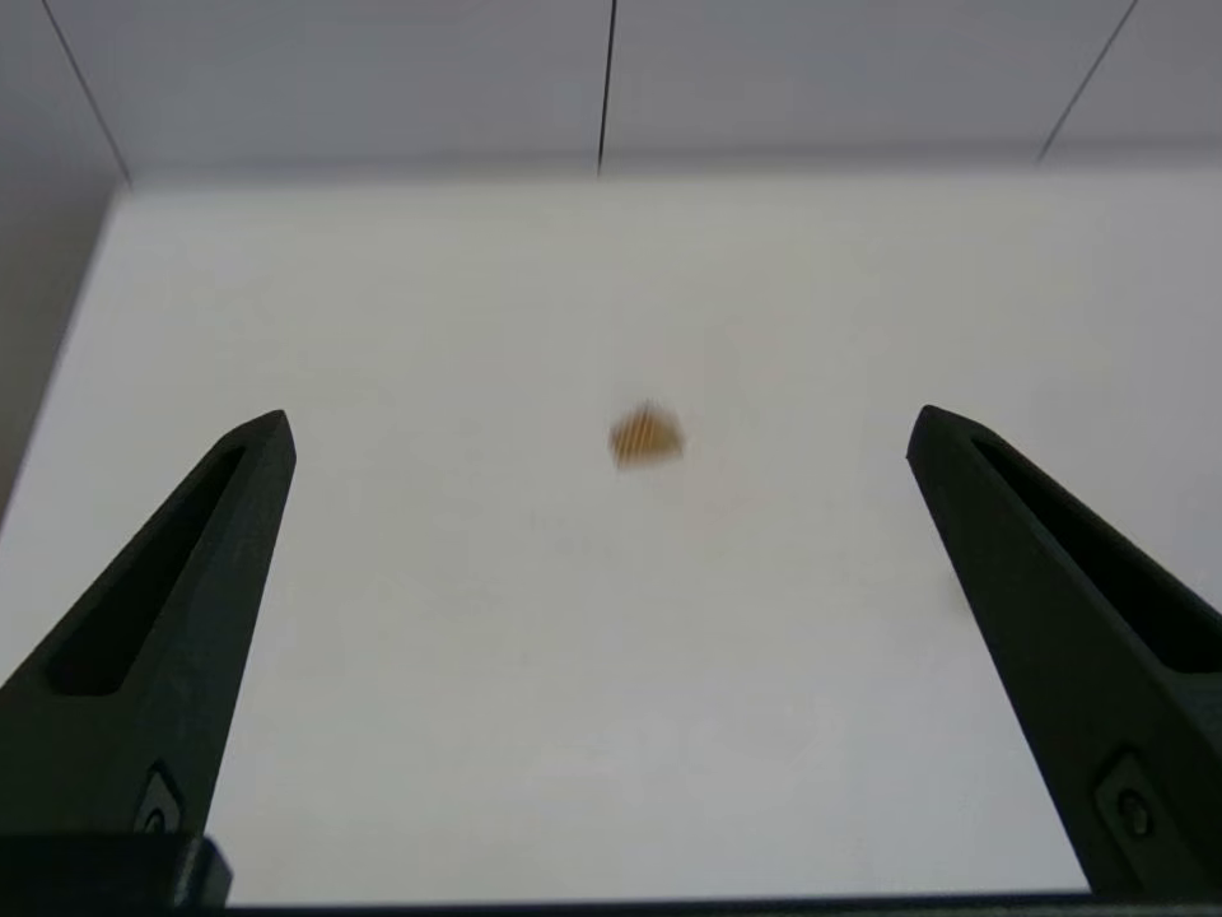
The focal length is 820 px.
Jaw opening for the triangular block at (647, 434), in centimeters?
Best guess: 5.1 centimeters.
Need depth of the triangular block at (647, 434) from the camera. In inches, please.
I'd say 21.5 inches.
